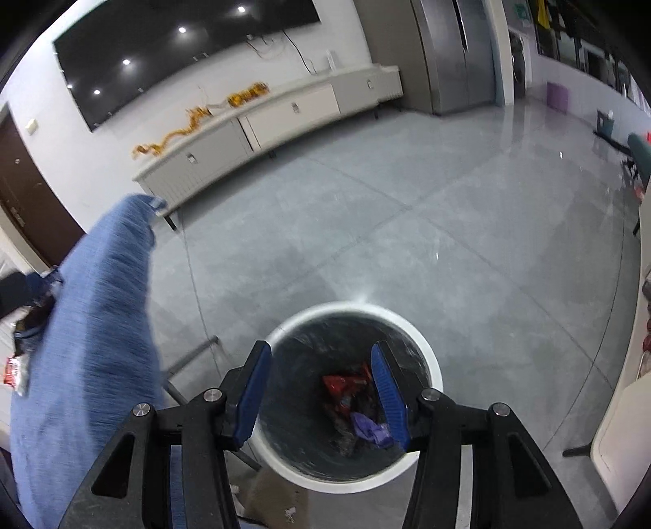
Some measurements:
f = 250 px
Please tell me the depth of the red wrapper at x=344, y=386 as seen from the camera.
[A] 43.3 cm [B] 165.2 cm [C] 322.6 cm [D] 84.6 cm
[A] 43.3 cm
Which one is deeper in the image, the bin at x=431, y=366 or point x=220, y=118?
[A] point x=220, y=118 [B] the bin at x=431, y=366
[A] point x=220, y=118
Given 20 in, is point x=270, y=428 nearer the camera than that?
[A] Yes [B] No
[A] Yes
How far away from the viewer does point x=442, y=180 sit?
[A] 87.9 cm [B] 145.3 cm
[A] 87.9 cm
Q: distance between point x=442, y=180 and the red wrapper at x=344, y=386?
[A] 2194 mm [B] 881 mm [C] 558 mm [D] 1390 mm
[B] 881 mm
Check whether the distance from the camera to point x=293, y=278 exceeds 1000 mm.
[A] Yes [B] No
[B] No
